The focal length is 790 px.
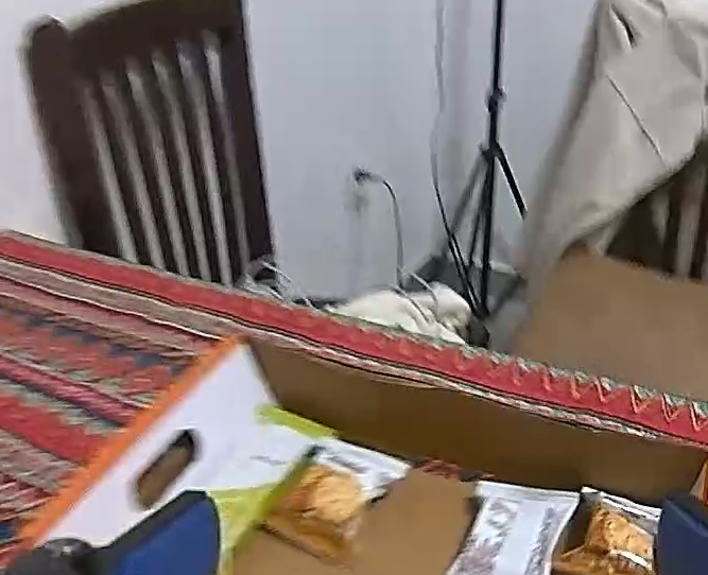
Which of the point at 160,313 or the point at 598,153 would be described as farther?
the point at 598,153

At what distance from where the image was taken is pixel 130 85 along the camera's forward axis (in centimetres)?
99.5

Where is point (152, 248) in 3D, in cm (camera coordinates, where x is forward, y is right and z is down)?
(109.5, -28.7, -5.6)

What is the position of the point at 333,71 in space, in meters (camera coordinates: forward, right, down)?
(1.442, -0.043, -0.403)

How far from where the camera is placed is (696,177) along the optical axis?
1108 millimetres

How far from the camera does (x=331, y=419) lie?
539 mm

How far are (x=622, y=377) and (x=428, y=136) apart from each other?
96.8 cm

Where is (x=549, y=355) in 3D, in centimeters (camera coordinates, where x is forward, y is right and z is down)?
(101.9, 25.7, 9.0)

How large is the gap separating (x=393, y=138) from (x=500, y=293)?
0.546 metres

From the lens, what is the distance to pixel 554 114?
1.730 metres

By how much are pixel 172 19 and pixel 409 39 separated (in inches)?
28.46

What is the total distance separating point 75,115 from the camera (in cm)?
90.4

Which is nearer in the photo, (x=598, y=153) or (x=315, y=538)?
(x=315, y=538)

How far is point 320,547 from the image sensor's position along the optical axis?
1.476 feet

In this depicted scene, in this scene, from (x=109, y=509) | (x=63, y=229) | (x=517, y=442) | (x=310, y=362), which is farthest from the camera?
(x=63, y=229)

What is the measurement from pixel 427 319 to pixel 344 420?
600 millimetres

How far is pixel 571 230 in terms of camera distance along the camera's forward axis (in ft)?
3.852

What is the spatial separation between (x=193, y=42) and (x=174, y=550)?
3.516 ft

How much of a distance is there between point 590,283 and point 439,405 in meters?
0.709

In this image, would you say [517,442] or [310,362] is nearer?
[517,442]

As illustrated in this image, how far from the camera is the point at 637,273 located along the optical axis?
45.20 inches

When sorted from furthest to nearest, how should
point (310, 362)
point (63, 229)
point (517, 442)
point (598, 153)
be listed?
point (598, 153) > point (63, 229) > point (310, 362) > point (517, 442)

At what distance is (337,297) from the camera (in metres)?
1.685
